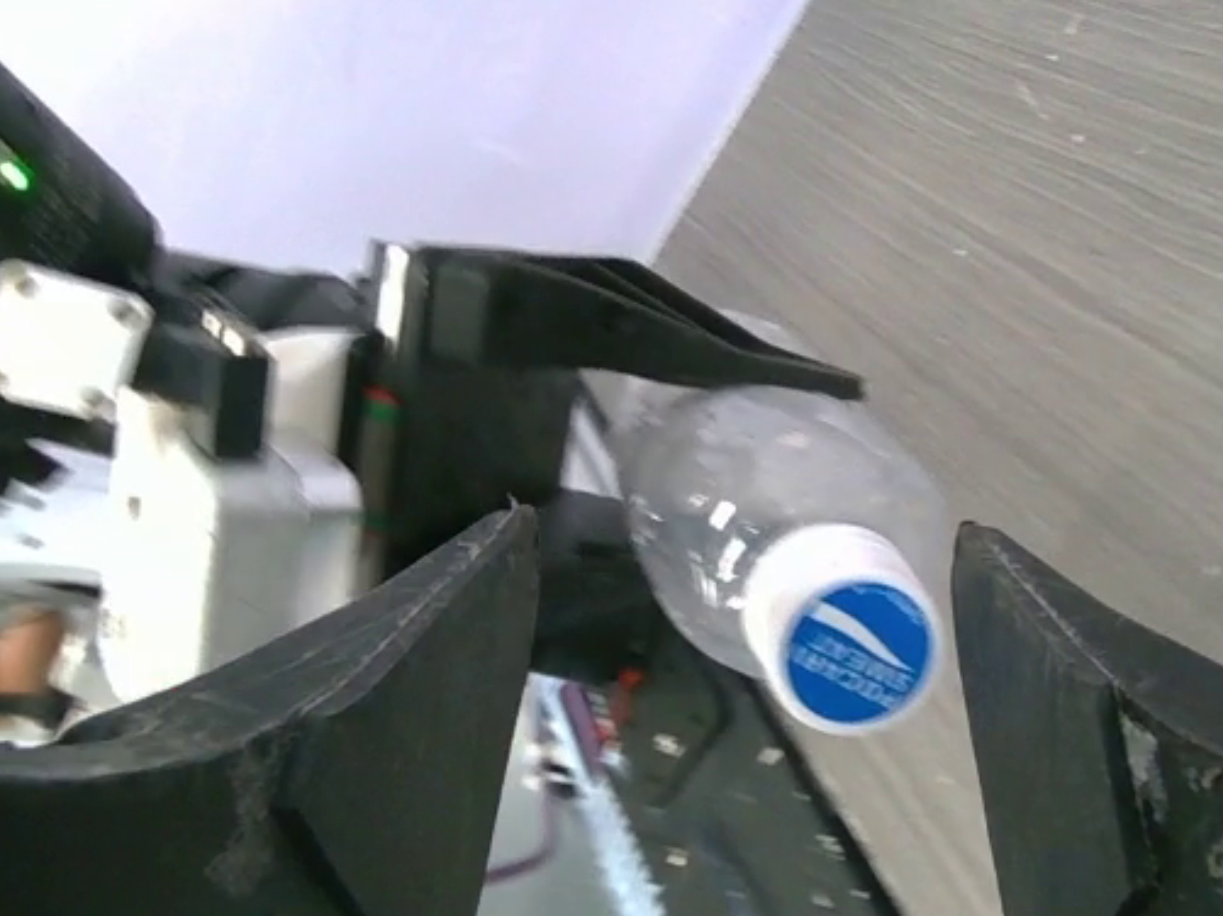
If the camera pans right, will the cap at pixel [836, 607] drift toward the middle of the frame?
Yes

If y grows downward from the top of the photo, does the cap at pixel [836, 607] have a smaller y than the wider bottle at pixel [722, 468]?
No

